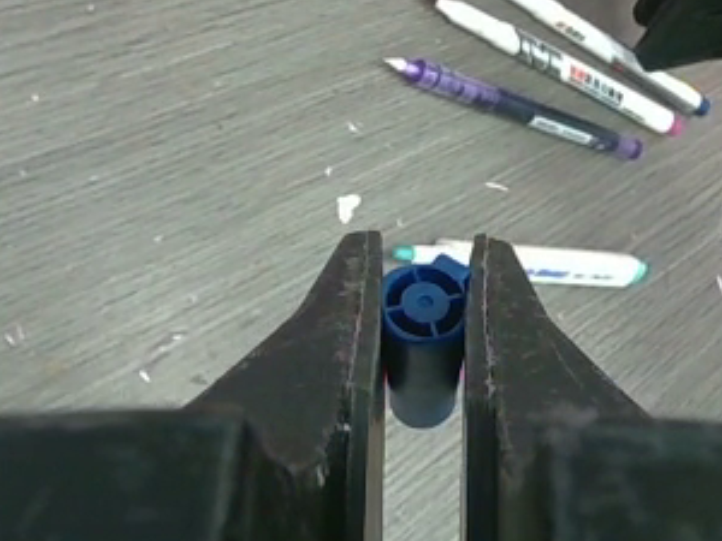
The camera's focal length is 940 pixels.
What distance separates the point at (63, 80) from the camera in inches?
Around 10.1 in
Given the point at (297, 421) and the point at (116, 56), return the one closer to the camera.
The point at (297, 421)
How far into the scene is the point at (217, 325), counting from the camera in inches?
Around 10.5 in
